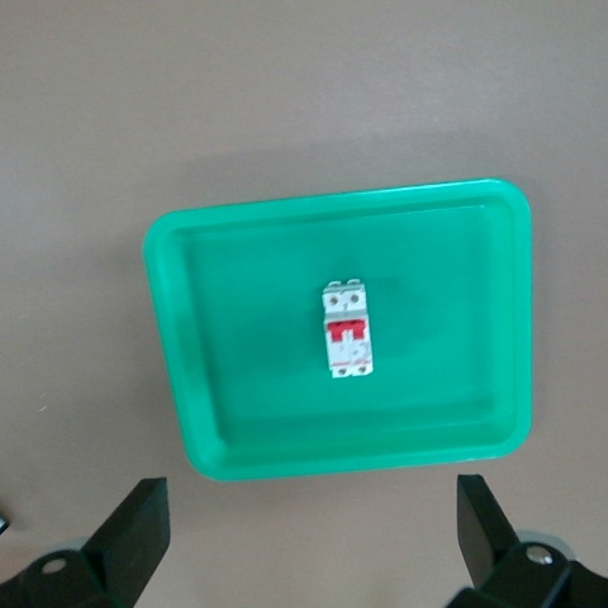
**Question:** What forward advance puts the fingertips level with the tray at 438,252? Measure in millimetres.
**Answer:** 291 millimetres

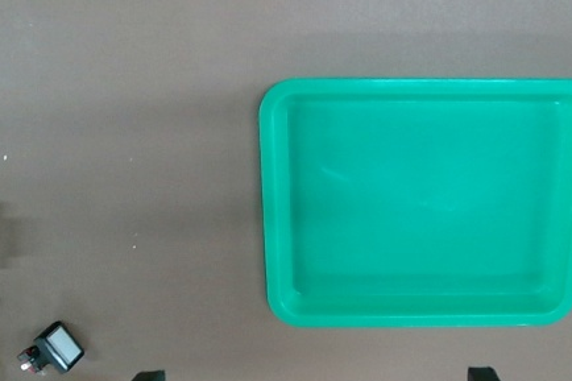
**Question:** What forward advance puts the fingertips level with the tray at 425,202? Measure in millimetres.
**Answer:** 381 millimetres

